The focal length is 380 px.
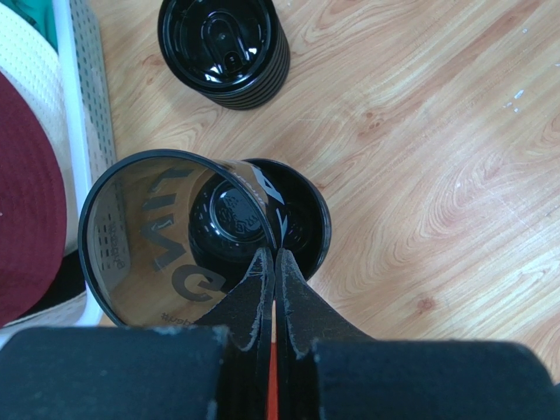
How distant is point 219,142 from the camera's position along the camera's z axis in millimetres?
371

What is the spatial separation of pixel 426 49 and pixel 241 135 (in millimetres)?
185

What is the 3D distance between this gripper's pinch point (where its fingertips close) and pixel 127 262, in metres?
0.07

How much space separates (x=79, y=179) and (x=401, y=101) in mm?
275

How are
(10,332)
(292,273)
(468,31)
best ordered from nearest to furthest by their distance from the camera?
1. (292,273)
2. (10,332)
3. (468,31)

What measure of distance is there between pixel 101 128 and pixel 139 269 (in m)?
0.22

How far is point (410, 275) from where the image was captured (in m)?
0.34

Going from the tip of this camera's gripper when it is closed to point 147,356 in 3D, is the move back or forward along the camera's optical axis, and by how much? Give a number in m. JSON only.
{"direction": "back", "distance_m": 0.117}

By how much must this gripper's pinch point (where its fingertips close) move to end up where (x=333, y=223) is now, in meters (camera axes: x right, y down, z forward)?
(0.051, -0.008, 0.202)

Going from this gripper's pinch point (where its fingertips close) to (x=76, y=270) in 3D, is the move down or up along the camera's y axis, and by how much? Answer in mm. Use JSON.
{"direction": "down", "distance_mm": 31}

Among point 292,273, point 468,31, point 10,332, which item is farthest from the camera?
point 468,31

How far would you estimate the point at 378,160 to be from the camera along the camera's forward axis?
0.34 meters

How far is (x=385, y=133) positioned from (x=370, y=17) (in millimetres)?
107

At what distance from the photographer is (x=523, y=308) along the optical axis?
1.060 feet

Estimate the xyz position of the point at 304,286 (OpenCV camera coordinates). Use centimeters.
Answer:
(0.7, 2.1, 10.3)

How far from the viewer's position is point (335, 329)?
7.6 centimetres

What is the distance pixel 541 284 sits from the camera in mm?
321

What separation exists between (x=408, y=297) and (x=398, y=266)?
28 mm

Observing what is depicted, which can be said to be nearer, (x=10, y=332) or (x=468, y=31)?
(x=10, y=332)

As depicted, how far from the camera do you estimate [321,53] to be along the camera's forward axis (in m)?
0.35

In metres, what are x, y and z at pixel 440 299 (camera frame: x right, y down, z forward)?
(0.142, 0.079, 0.335)

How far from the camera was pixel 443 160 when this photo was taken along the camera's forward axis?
0.34 meters

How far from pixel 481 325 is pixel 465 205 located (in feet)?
0.35

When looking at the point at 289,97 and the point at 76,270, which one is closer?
the point at 76,270

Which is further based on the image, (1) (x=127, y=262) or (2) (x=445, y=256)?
(2) (x=445, y=256)

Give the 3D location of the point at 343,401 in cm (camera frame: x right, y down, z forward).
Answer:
(0.5, 1.5, 2.9)

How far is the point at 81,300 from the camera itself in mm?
328
